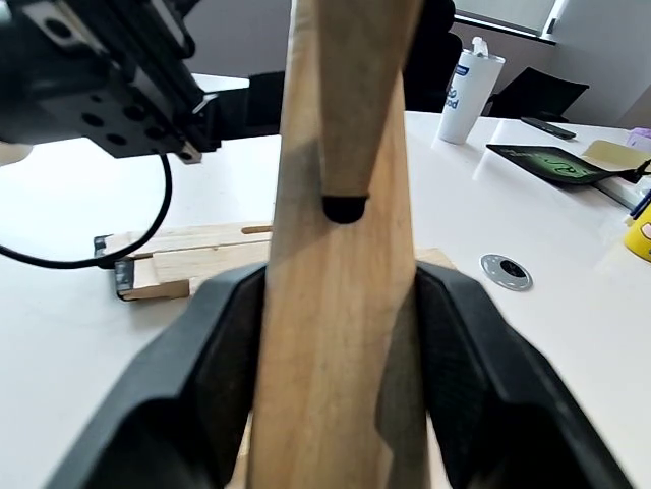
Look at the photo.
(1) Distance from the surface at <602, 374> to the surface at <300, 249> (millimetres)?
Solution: Roughly 318 millimetres
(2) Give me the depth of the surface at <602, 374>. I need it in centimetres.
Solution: Roughly 26.4 centimetres
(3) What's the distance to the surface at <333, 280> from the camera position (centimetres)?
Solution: Roughly 8.3 centimetres
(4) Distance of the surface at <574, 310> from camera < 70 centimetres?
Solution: Yes
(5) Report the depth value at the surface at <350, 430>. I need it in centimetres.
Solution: Roughly 7.3 centimetres
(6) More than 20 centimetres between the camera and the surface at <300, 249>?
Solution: No
